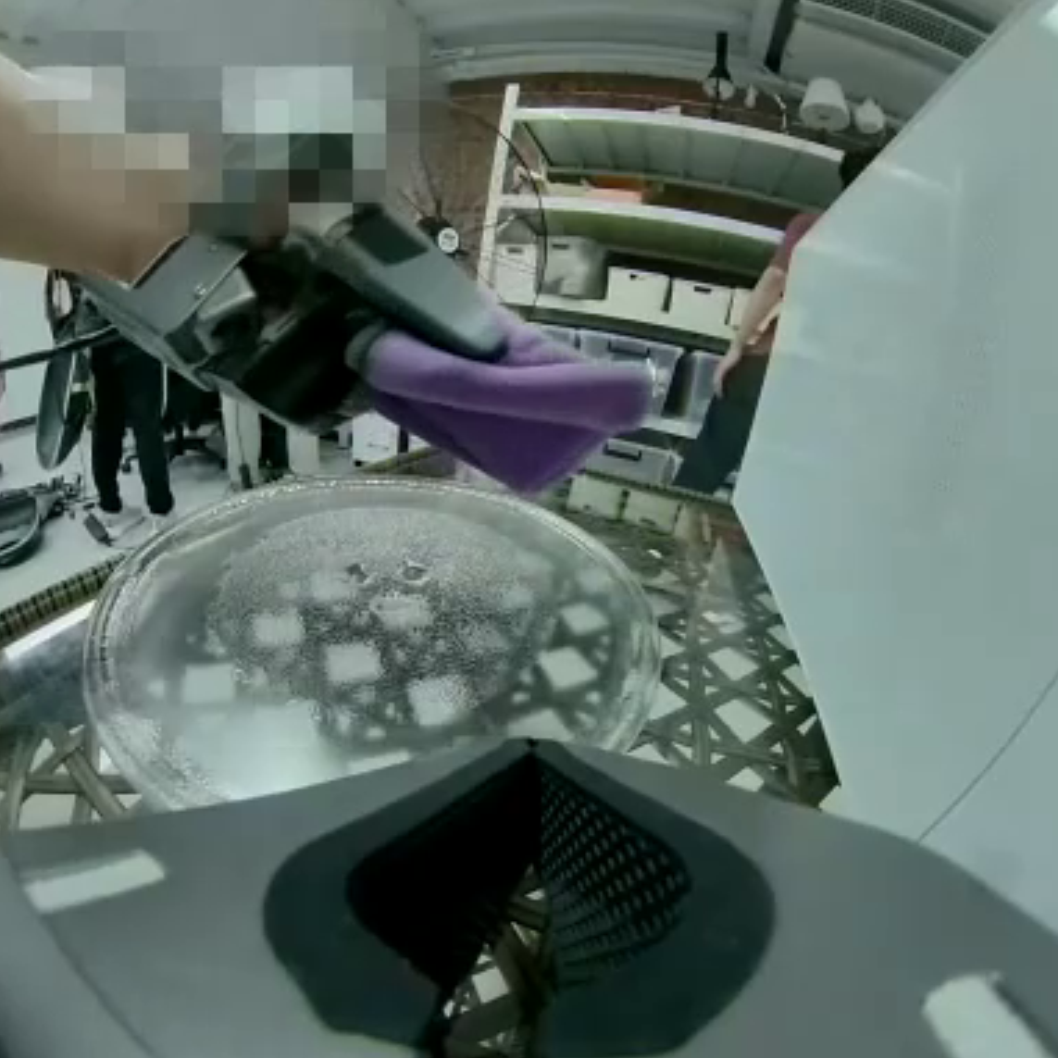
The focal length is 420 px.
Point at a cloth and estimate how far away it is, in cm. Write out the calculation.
Pixel: (526, 415)
Opposite edges: (358, 337), (607, 439)
Size in the image = √((607 − 358)² + (439 − 337)²) = 269 px
Actual size ≈ 11.1 cm
Depth = focal length × actual size / size in the image = 420 × 11.1 / 269 = 17.3 cm
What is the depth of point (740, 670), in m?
0.200
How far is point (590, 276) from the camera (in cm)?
155.1
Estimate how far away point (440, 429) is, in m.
0.185
